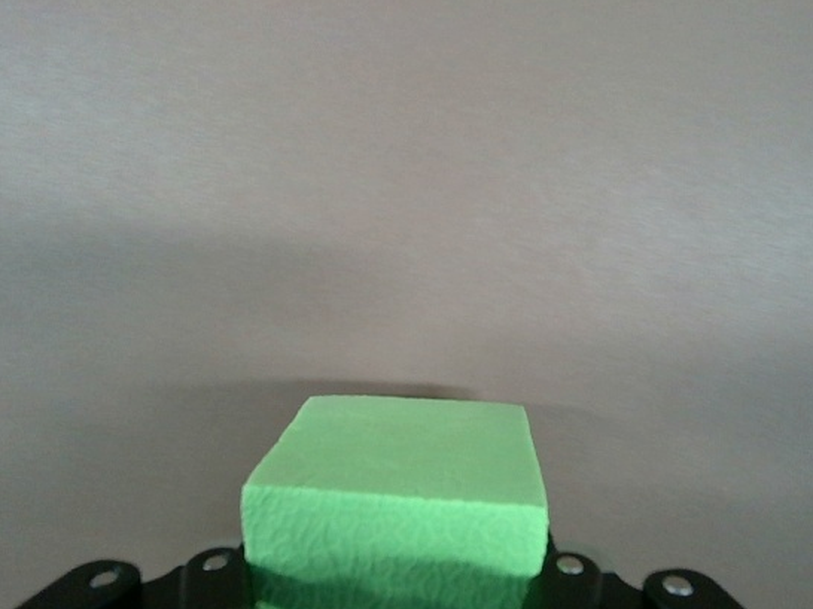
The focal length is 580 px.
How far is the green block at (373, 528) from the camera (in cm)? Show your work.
Physical size ≈ 5.9 cm
Edges: (243, 528), (547, 528)
Apparent size = 547 - 243 = 304 px
Distance from the camera = focal length × physical size / apparent size = 580 × 5.9 / 304 = 11.3 cm
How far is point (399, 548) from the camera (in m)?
0.111
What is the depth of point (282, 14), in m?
0.177
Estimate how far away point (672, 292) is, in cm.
18.9
